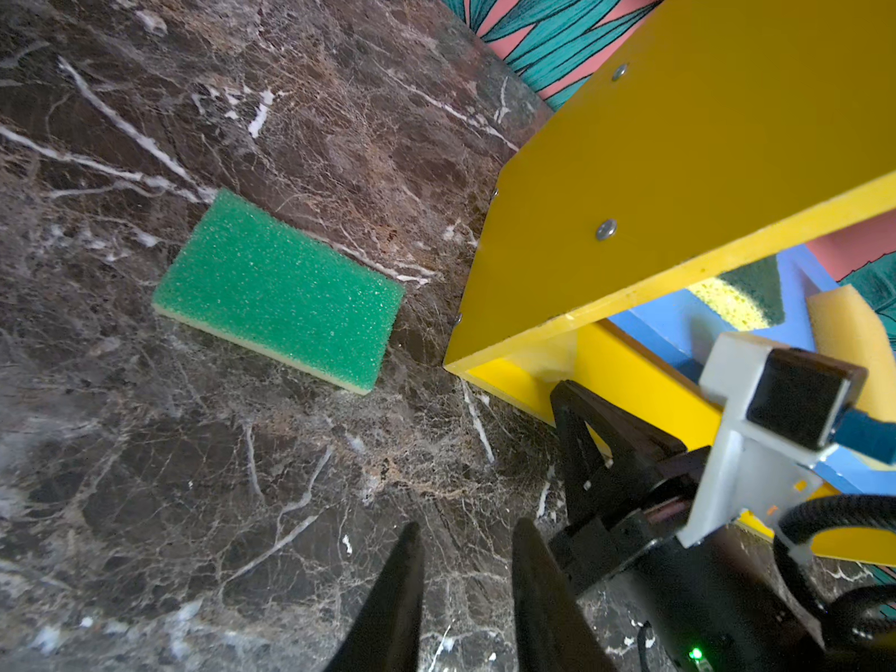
Operator: What gripper opening do I need for the green sponge @ (257, 283), in inches? Just the number.
Robot: 2.7
